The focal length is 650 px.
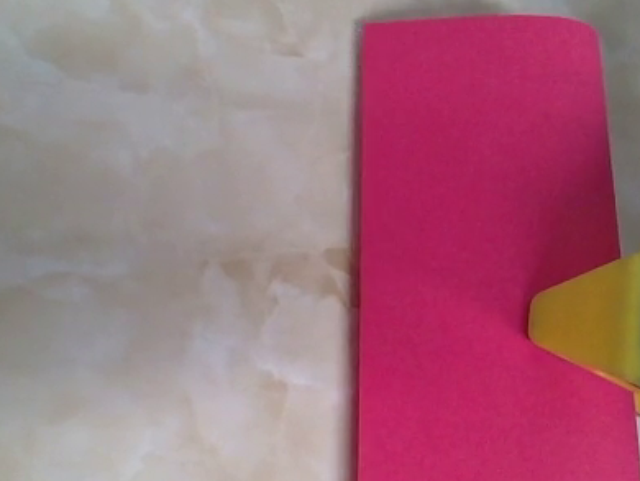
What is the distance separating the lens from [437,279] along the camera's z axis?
21.3 centimetres

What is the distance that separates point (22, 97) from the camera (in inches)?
6.58

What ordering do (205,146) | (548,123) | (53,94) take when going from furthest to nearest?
(548,123)
(205,146)
(53,94)

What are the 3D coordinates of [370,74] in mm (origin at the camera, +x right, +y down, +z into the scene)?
(17, -57, 230)

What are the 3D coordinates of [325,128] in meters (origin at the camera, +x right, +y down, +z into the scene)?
(0.002, -0.037, 0.219)

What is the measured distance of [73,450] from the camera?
157 millimetres

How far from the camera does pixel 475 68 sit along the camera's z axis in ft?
0.76

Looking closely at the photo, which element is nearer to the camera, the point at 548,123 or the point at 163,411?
the point at 163,411

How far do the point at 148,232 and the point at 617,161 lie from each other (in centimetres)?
22.2

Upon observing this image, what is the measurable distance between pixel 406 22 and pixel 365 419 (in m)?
0.14

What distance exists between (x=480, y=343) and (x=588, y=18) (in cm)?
18.1

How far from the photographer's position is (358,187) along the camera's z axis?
0.22 m

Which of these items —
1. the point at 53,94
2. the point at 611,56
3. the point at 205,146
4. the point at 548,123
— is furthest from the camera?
the point at 611,56

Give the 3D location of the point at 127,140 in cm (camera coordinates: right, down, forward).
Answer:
(-5.4, -2.8, 18.1)

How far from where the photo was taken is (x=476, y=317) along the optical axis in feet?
0.69

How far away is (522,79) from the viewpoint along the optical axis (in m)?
0.23

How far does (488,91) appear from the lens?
0.751ft

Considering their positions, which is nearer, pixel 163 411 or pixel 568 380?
pixel 163 411

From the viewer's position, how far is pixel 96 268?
169mm

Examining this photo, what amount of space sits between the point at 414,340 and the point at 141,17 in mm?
129

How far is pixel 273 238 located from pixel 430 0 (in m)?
0.12

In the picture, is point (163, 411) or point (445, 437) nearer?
point (163, 411)

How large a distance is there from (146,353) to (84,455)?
0.102 feet
